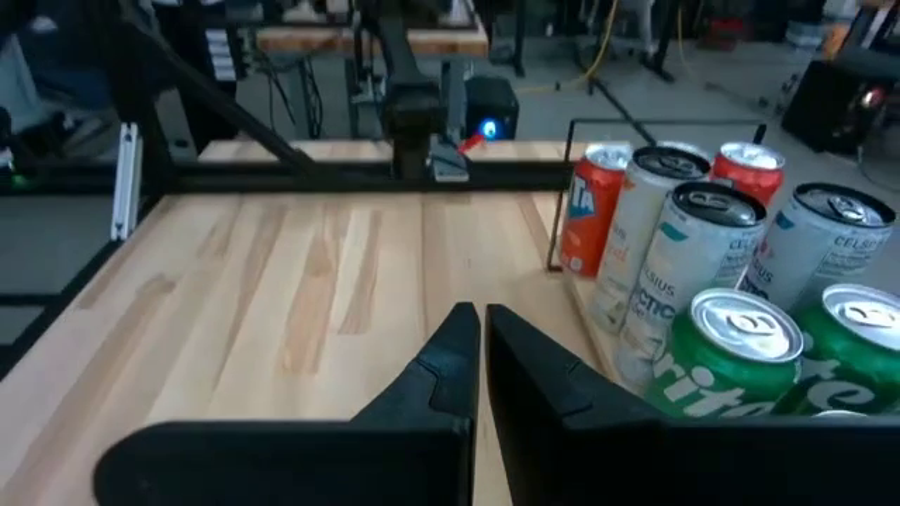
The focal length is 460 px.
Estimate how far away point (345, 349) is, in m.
0.44
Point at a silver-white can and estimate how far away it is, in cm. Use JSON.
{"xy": [830, 231], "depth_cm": 27.0}
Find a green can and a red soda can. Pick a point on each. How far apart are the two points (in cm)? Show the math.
Green can: pixel (726, 363), depth ≈ 23.0 cm
Red soda can: pixel (598, 176), depth ≈ 39.7 cm
Offset across the image ≈ 12.2 cm
Depth offset = 39.7 - 23.0 = 16.7 cm
Straight-line distance = sqrt(offset across the image^2 + depth offset^2) = sqrt(12.2^2 + 16.7^2) = 20.7 cm
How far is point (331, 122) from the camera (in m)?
2.25
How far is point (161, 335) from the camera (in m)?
0.45
